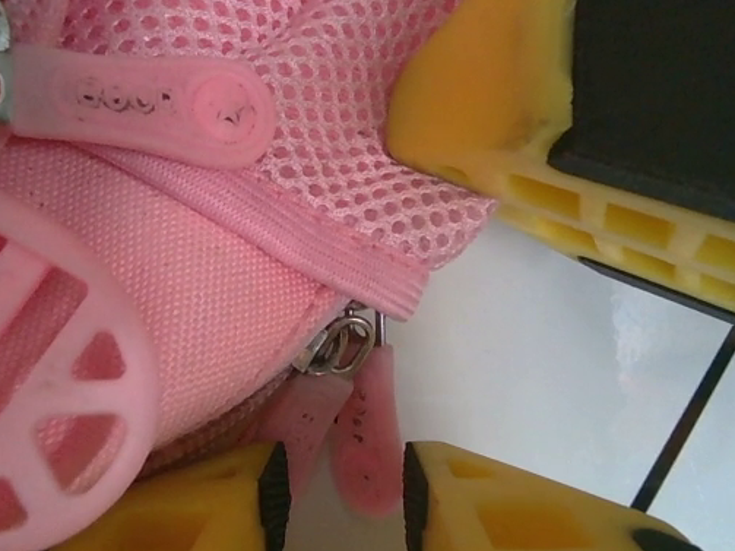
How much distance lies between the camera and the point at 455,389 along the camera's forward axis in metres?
0.115

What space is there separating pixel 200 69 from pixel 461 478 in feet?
0.203

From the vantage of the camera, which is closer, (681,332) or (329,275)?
(329,275)

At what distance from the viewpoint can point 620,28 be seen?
58 millimetres

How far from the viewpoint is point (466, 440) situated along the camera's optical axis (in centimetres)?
11.4

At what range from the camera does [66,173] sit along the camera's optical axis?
6.5cm

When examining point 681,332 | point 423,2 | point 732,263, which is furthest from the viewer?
point 681,332

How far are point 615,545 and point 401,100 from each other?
6.2 centimetres

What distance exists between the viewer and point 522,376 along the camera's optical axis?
0.120m

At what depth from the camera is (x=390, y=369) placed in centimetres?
10.9

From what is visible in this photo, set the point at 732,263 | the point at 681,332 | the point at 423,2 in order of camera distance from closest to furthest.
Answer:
the point at 732,263 → the point at 423,2 → the point at 681,332

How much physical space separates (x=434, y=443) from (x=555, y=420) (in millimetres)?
42

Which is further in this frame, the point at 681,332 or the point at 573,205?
the point at 681,332

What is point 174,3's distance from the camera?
7.1 cm

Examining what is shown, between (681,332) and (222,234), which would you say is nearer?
(222,234)

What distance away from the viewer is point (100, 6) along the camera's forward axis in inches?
2.68

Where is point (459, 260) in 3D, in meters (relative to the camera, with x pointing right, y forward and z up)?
(0.019, 0.121, 0.003)

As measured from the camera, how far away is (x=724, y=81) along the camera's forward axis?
53 mm

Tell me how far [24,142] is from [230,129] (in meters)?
0.024

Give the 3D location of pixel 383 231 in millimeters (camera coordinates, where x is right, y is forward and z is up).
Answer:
(2, 79, 6)

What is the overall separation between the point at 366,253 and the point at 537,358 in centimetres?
6.0

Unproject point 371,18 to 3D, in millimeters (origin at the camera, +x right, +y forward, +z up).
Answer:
(1, 82, 37)

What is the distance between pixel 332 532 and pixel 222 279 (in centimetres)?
5.6
